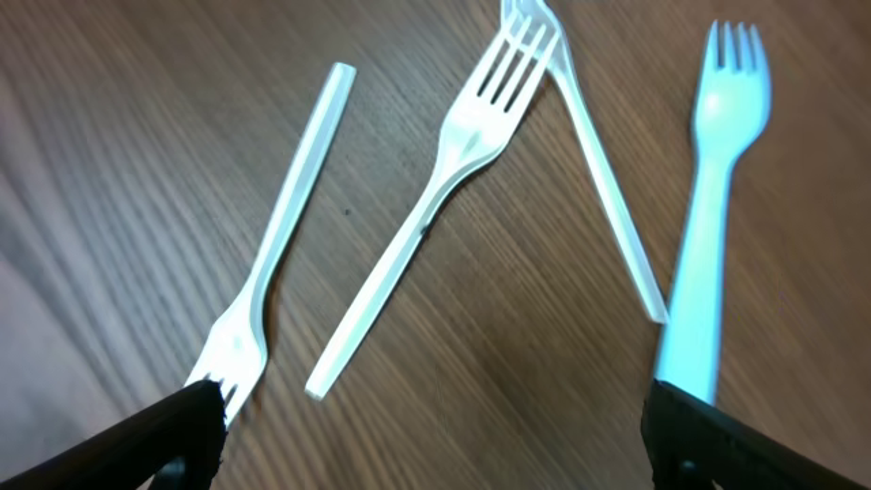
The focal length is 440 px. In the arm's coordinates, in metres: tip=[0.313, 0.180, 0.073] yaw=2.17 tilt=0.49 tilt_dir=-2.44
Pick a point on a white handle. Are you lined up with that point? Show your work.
White handle: pixel (630, 245)
Spot straight below the gripper: (445, 336)
Error right in the picture: about 0.074 m
Error up in the picture: about 0.038 m
Picture right, in the arm's axes = (cos(yaw), sin(yaw)) = (cos(2.17), sin(2.17)) = (-0.564, 0.826)
Picture up, in the arm's axes = (-sin(yaw), cos(yaw)) = (-0.826, -0.564)
Move = error right * picture right + error up * picture up = 0.074 * (-0.564, 0.826) + 0.038 * (-0.826, -0.564) = (-0.073, 0.040) m
Goal = tip + move = (0.313, 0.180) + (-0.073, 0.040) = (0.240, 0.220) m
Distance to move = sqrt((-0.073)^2 + 0.040^2) = 0.083 m
Lined up (within 0.02 m)? 0.083 >= 0.02, so no
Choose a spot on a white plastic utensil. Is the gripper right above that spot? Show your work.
White plastic utensil: pixel (732, 97)
Spot straight below the gripper: (445, 336)
Error right in the picture: about 0.110 m
Error up in the picture: about 0.094 m
Picture right, in the arm's axes = (cos(yaw), sin(yaw)) = (cos(2.17), sin(2.17)) = (-0.564, 0.826)
Picture up, in the arm's axes = (-sin(yaw), cos(yaw)) = (-0.826, -0.564)
Move = error right * picture right + error up * picture up = 0.110 * (-0.564, 0.826) + 0.094 * (-0.826, -0.564) = (-0.140, 0.038) m
Goal = tip + move = (0.313, 0.180) + (-0.140, 0.038) = (0.173, 0.218) m
Distance to move = sqrt((-0.140)^2 + 0.038^2) = 0.145 m
Lined up (within 0.02 m)? 0.145 >= 0.02, so no
